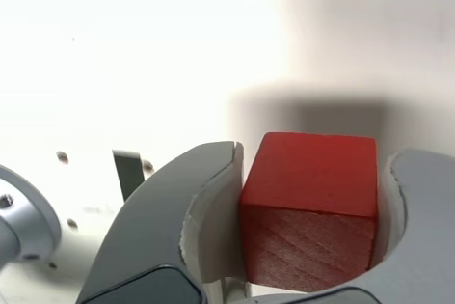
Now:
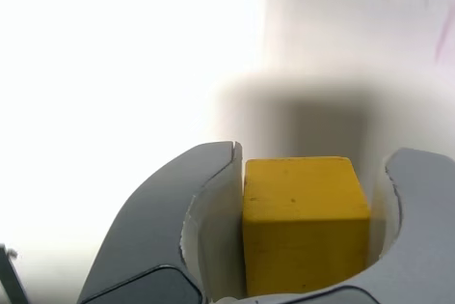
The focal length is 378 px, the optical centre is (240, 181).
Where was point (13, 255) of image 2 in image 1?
[148, 166]
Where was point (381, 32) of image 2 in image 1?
out of view
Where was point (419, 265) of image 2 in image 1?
on the gripper
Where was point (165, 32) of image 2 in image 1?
out of view
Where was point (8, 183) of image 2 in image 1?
[162, 56]
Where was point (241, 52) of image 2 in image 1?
out of view
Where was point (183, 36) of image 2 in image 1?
out of view
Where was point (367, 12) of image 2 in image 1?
out of view
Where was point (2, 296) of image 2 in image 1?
hidden
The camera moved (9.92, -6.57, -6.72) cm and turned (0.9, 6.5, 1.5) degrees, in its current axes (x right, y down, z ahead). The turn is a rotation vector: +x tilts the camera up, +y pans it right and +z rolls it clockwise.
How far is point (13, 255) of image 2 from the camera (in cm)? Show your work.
Match in image 1: (148, 166)
Lens distortion: small
Without the rotation = (148, 166) rotated by (-0.9, -6.5, -1.5) degrees = (101, 175)
Disparity in x = 101 − 13 = 88 px
Pixels from centre = 101 − 240 = -139 px
Depth = (focal length × move right − pixels from centre × move ahead) ÷ disparity = (378 × 9.92 − (-139) × (-6.72)) ÷ 88 = (3749.76 − 934.08) ÷ 88 = 2815.68 ÷ 88 = 32.0 cm
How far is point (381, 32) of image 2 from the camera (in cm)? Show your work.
Match in image 1: out of view, so can't triangulate
Depth ≈ 18.7 cm
